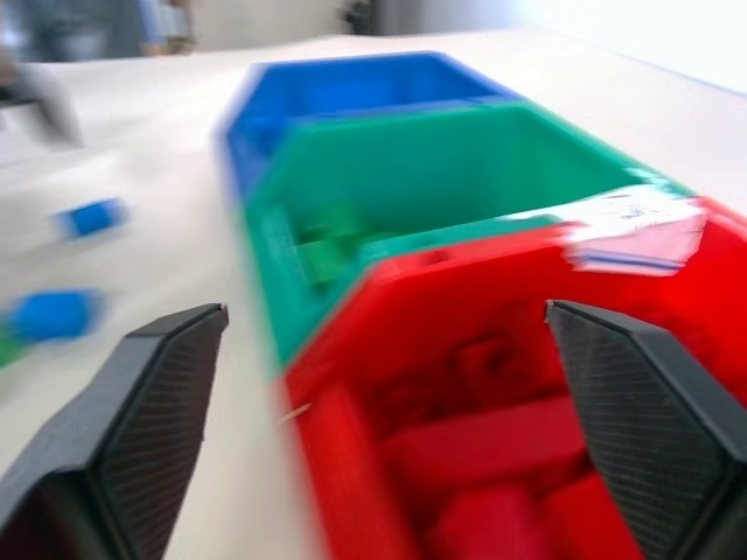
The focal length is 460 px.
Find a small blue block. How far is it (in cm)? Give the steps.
Location: (48, 315)
Edge pixels: (51, 292), (56, 338)
Size in pixels = √((56 - 51)² + (338 - 292)²) = 46 px
Real size ≈ 2.4 cm
Depth = focal length · real size / size in pixels = 460 · 2.4 / 46 = 24.0 cm
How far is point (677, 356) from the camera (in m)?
0.070
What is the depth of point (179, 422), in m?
0.074
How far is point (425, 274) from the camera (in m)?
0.148
